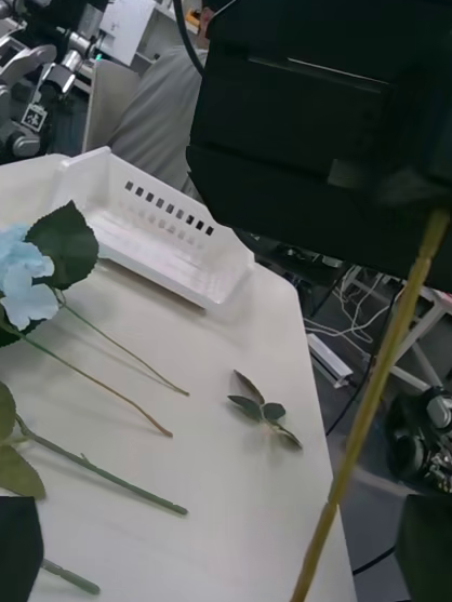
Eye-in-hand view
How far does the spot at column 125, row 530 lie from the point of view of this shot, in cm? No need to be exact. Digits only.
37
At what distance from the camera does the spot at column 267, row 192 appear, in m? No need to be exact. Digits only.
0.12
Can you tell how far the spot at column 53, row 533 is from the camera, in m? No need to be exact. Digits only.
0.33
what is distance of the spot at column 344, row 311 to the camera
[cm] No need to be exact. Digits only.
384
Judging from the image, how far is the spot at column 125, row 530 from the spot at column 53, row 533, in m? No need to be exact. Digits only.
0.06
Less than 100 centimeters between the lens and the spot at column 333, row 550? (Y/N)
Y
